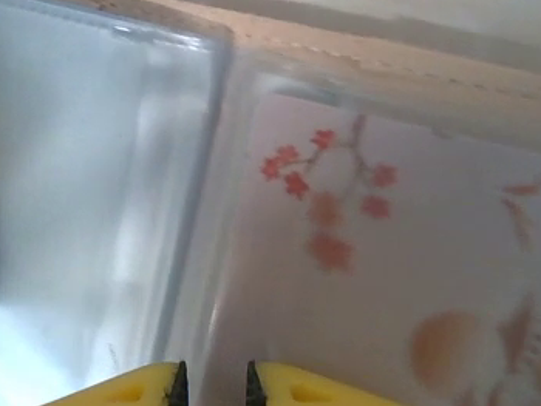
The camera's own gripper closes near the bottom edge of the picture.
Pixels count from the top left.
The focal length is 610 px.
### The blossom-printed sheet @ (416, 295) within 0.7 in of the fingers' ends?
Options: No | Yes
No

